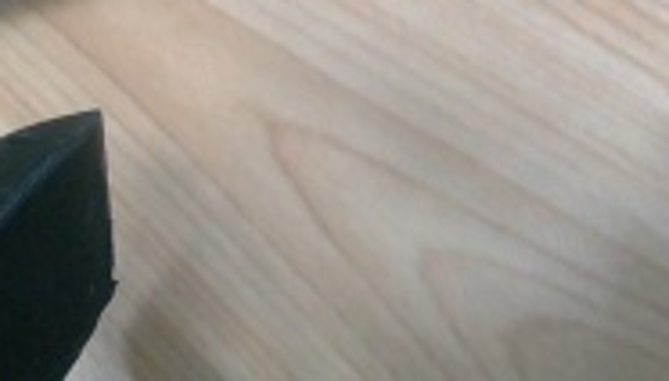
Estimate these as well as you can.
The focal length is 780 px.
From the lens, the spot at pixel (271, 221) is about 113 millimeters away.
In this image, the depth of the spot at pixel (411, 80) is roughly 122 millimeters.
In this image, the spot at pixel (523, 91) is behind the spot at pixel (34, 354) by roughly 46 millimeters.
